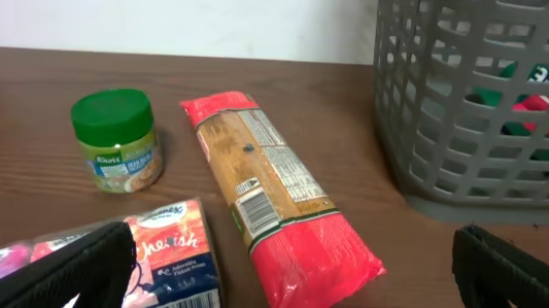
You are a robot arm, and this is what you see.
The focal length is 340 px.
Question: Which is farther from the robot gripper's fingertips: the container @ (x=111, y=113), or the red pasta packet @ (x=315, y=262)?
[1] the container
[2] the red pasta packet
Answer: 1

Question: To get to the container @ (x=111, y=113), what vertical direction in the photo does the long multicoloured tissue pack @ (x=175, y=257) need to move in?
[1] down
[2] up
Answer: 2

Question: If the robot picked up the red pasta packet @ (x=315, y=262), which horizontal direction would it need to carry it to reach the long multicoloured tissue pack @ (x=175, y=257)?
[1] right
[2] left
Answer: 2

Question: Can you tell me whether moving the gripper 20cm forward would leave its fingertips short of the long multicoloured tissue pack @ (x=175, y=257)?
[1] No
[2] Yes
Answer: 1

